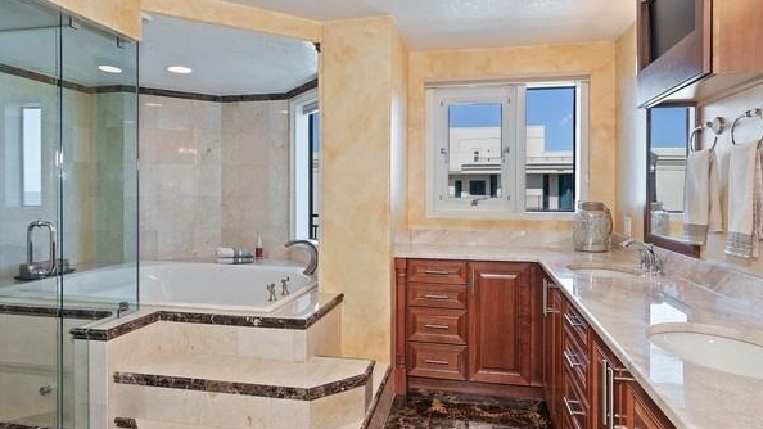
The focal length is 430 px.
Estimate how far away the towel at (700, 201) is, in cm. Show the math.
Opposite edges: (703, 149), (702, 242)
Actual size ~ 35.7 cm
Apparent size = sqrt((703 - 702)**2 + (242 - 149)**2) = 93 px
Distance from the camera = focal length * actual size / apparent size = 430 * 35.7 / 93 = 165.1 cm
